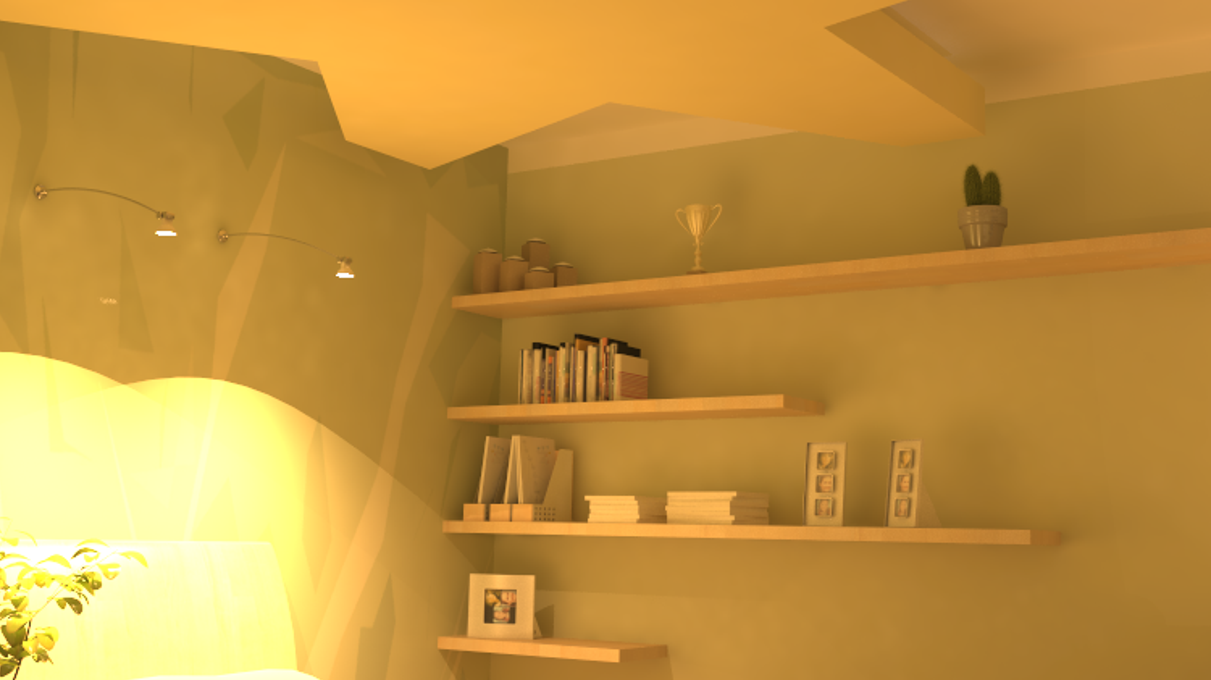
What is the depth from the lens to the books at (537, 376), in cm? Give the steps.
Opposite edges: (537, 348), (536, 403)
Physical span across the view: about 19.6 cm
Apparent span = sqrt((537 - 536)^2 + (403 - 348)^2) = 55 px
Focal length: about 1430 px
Depth = focal length * physical span / apparent span = 1430 * 19.6 / 55 = 509.6 cm
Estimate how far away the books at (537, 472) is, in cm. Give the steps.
Opposite edges: (537, 438), (537, 517)
Physical span across the view: about 28.0 cm
Apparent span = 517 - 438 = 79 px
Depth = focal length * physical span / apparent span = 1430 * 28.0 / 79 = 506.8 cm
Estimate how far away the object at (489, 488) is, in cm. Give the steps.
Opposite edges: (499, 442), (471, 523)
Physical span across the view: about 30.7 cm
Apparent span = sqrt((499 - 471)^2 + (523 - 442)^2) = 86 px
Depth = focal length * physical span / apparent span = 1430 * 30.7 / 86 = 510.5 cm
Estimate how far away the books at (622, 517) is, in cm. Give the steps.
Opposite edges: (587, 518), (666, 518)
Physical span across the view: about 26.5 cm
Apparent span = 666 - 587 = 79 px
Depth = focal length * physical span / apparent span = 1430 * 26.5 / 79 = 479.7 cm
